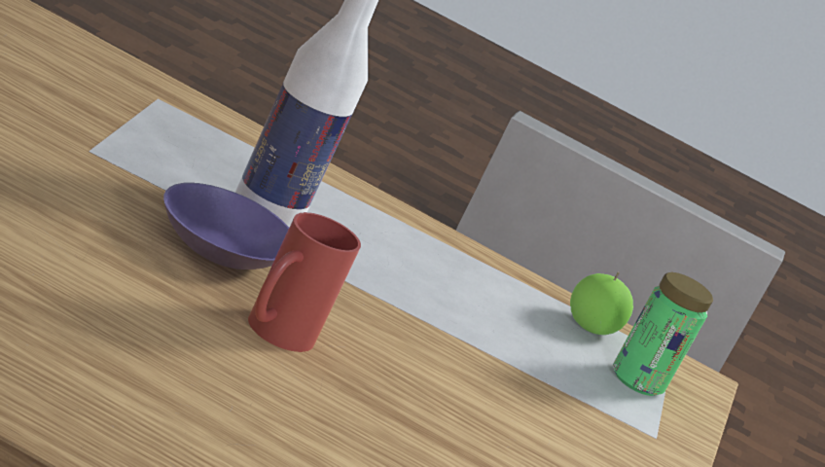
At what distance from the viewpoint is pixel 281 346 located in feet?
5.740

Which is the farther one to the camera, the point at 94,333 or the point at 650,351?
the point at 650,351

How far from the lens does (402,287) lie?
78.12 inches

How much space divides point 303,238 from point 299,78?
23.4 cm

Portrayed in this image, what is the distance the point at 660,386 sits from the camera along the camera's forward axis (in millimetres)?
2001

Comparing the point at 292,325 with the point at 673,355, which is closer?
the point at 292,325

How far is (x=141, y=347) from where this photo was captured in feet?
5.382

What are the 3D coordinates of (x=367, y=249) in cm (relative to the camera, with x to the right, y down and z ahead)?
(-4.8, 1.7, 203.2)

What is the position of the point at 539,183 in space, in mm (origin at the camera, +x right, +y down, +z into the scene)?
(310, -123, 4678)

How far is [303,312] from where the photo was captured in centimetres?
173.7

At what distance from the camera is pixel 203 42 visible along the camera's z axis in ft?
17.442

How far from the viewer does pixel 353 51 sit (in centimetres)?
188.0

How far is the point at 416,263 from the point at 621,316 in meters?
0.228

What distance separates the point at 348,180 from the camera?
218.6cm

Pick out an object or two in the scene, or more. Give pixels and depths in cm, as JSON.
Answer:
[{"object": "bowl", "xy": [225, 226], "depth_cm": 191.5}, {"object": "jar", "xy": [663, 334], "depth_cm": 197.3}]

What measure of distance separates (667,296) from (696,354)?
2765mm

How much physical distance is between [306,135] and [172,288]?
9.14 inches
